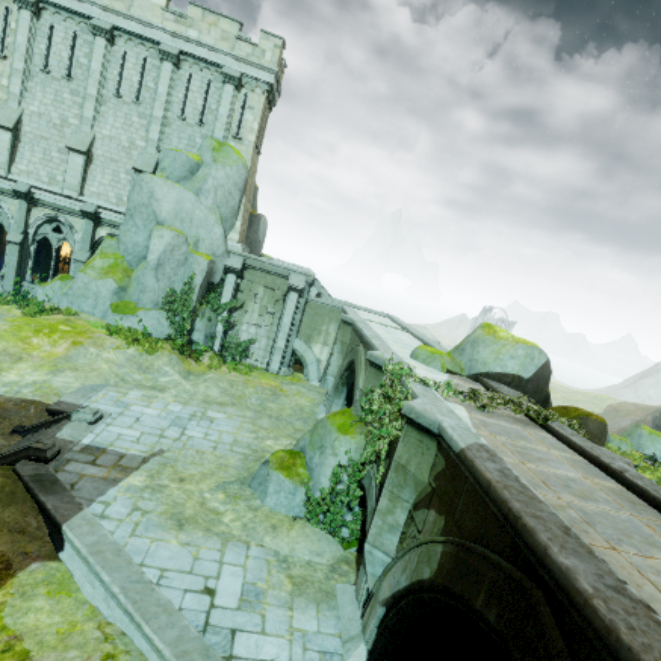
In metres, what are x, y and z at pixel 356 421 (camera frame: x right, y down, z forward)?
(0.74, 2.58, 13.33)

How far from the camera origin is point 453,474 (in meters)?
7.60

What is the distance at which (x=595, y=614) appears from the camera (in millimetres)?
3752

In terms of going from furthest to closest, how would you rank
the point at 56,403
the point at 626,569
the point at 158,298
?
the point at 158,298 > the point at 56,403 > the point at 626,569

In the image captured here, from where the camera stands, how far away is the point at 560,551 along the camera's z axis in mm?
4573

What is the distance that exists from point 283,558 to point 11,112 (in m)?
26.1

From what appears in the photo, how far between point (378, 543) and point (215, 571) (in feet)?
12.5

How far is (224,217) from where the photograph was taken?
2691cm

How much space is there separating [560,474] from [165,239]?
2149 cm

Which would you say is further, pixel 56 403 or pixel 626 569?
pixel 56 403

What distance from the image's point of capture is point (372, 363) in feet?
46.3

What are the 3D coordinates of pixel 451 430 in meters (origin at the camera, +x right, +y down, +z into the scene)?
(2.07, 1.72, 7.99)

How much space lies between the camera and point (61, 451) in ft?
45.1

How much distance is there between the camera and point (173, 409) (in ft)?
62.8

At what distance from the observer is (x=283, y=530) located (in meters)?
12.4

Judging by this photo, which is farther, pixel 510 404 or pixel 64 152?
pixel 64 152

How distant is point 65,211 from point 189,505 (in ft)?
66.2

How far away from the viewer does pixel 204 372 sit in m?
24.4

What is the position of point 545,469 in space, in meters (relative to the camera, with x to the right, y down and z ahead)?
(3.77, 2.45, 8.05)

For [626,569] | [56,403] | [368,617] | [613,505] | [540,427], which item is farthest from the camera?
[56,403]

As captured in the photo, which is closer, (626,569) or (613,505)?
(626,569)

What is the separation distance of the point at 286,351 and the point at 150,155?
12.4 meters

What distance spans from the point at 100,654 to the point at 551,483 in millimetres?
8453
